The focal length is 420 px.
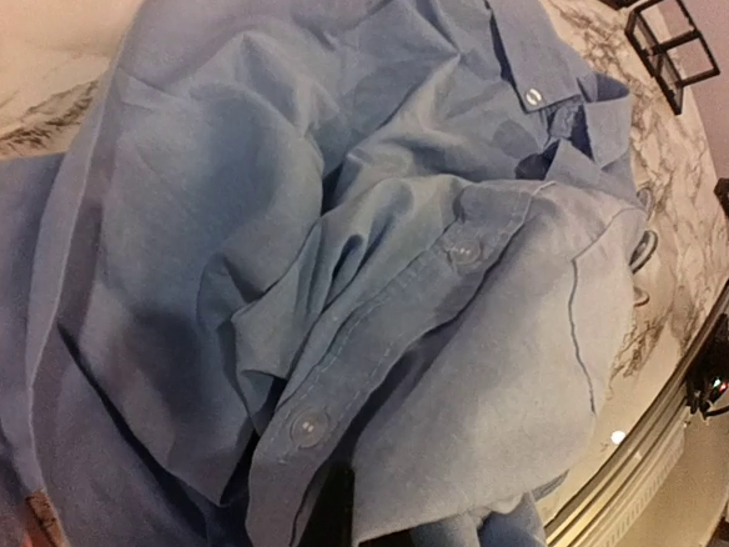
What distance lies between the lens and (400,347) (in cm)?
12.1

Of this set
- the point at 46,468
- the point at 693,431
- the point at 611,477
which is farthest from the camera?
the point at 693,431

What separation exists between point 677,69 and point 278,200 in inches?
24.51

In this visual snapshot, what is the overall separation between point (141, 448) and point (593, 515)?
0.413 m

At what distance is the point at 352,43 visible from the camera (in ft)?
0.710

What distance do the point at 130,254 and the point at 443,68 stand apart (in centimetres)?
19.5

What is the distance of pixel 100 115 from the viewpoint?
14.7cm

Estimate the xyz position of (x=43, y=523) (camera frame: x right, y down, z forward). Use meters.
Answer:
(-0.149, 0.120, 0.136)

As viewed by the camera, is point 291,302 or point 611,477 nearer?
point 291,302

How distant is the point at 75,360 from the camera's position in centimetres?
15.0

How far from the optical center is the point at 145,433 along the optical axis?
158mm

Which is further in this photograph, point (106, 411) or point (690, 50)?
point (690, 50)

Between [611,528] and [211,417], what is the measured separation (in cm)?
45.2

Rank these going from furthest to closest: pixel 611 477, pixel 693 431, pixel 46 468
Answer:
1. pixel 693 431
2. pixel 611 477
3. pixel 46 468

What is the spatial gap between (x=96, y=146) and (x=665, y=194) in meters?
0.520

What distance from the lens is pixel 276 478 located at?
11.0cm

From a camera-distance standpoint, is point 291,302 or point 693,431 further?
point 693,431

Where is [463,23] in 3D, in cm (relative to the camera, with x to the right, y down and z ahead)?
(6.6, -16.2, 24.0)

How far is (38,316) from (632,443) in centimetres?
51.4

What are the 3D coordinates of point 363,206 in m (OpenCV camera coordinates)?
(0.000, -0.027, 0.169)

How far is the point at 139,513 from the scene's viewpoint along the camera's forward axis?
0.151 metres

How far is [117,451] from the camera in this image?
15.3cm

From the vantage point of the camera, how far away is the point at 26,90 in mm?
143
